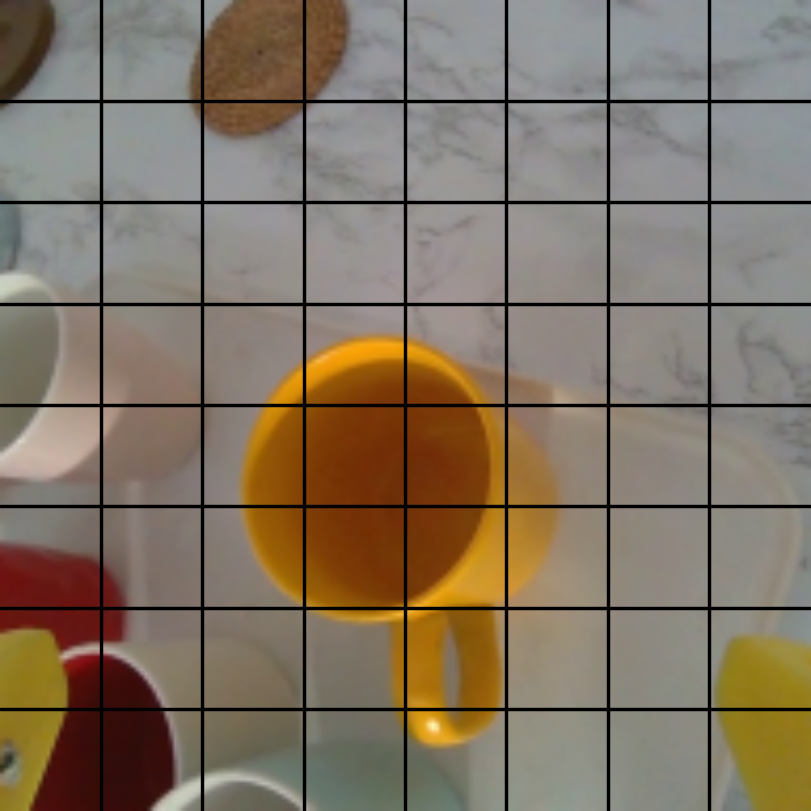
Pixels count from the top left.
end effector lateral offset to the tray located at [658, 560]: right 9.6 cm
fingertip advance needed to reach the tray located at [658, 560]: 12.7 cm
